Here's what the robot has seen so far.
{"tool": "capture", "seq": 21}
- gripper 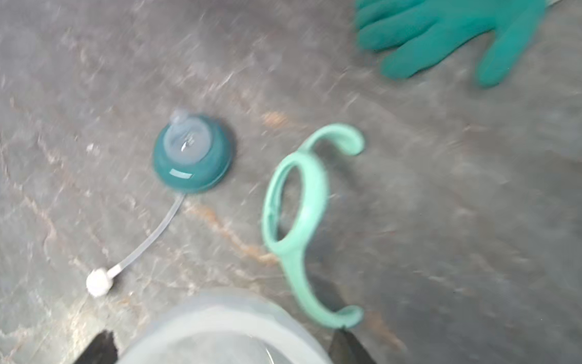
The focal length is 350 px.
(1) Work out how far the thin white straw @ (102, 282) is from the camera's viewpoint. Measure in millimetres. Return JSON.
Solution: {"value_mm": 245}
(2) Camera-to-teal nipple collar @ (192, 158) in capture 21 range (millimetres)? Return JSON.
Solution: {"value_mm": 265}
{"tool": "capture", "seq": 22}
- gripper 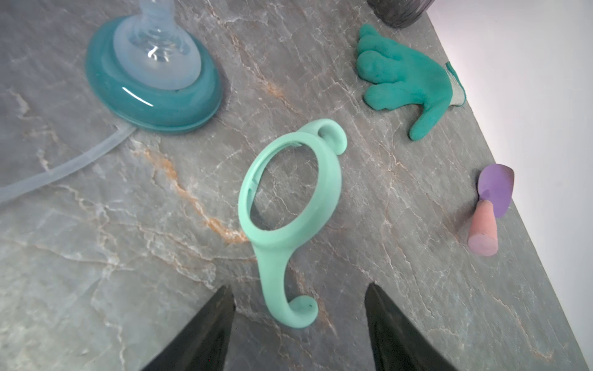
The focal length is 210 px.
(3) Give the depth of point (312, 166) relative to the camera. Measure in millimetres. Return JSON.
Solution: {"value_mm": 177}
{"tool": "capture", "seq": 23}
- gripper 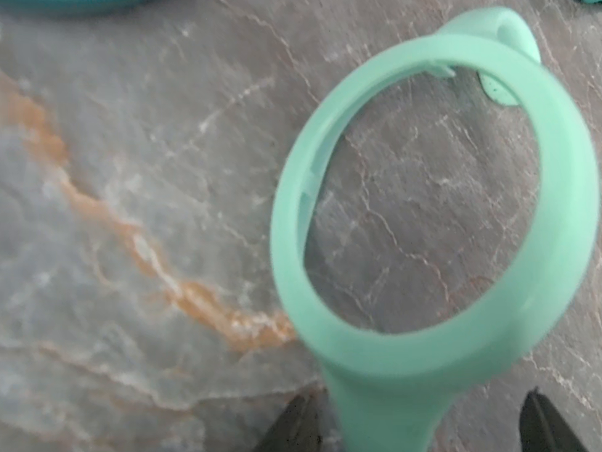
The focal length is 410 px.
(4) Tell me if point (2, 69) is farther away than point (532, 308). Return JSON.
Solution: {"value": true}
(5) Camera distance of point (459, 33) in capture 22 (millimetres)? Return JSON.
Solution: {"value_mm": 351}
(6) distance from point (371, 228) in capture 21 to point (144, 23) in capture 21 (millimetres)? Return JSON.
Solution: {"value_mm": 298}
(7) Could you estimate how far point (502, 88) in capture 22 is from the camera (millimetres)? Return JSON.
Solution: {"value_mm": 336}
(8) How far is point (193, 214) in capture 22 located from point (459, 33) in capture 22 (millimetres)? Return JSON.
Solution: {"value_mm": 476}
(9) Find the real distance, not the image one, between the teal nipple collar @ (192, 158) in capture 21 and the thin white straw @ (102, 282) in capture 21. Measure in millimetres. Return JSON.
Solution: {"value_mm": 112}
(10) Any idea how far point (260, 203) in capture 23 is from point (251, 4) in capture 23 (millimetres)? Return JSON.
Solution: {"value_mm": 47}
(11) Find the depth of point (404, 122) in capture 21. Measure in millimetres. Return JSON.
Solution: {"value_mm": 312}
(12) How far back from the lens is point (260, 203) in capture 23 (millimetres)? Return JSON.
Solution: {"value_mm": 105}
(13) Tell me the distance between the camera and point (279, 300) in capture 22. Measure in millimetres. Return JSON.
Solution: {"value_mm": 113}
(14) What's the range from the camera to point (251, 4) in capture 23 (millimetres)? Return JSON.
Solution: {"value_mm": 107}
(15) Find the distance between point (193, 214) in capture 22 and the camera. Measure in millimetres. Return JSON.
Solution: {"value_mm": 128}
